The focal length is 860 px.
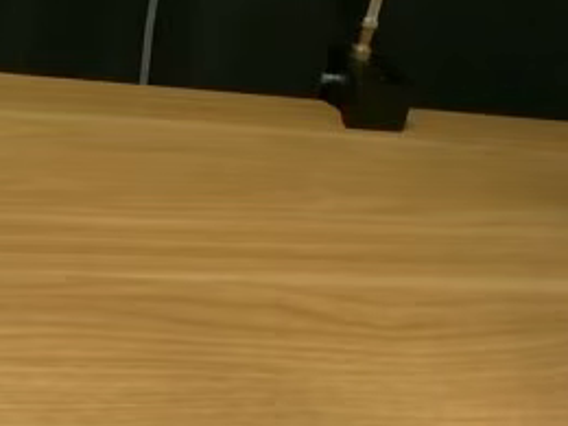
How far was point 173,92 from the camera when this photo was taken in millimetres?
616

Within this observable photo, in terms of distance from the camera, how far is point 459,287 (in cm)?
46.3

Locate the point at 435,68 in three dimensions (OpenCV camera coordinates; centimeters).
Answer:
(12.9, -12.5, 78.6)

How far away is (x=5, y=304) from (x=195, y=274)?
97mm

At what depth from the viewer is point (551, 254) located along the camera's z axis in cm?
51.9

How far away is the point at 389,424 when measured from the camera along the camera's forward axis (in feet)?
1.160

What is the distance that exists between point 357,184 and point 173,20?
222mm

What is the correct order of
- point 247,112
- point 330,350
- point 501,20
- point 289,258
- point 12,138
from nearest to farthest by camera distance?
point 330,350 < point 289,258 < point 12,138 < point 247,112 < point 501,20

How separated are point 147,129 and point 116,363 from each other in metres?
0.239

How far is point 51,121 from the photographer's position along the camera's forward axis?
533 mm

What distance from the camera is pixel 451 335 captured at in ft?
1.382

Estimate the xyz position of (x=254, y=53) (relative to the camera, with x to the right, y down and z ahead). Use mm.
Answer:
(-25, -127, 697)

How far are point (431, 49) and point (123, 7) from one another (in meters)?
0.278

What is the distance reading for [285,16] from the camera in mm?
688

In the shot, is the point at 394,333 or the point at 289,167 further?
the point at 289,167

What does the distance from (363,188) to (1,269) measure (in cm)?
24.3

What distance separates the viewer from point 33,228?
1.378 ft

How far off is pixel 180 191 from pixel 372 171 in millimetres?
141

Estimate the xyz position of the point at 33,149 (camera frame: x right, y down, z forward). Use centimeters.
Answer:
(-14.8, -3.8, 49.5)

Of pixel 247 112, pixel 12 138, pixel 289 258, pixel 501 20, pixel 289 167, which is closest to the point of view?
pixel 289 258

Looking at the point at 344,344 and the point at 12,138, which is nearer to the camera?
the point at 344,344

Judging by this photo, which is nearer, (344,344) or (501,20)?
(344,344)

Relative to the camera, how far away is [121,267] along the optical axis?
40.8 centimetres
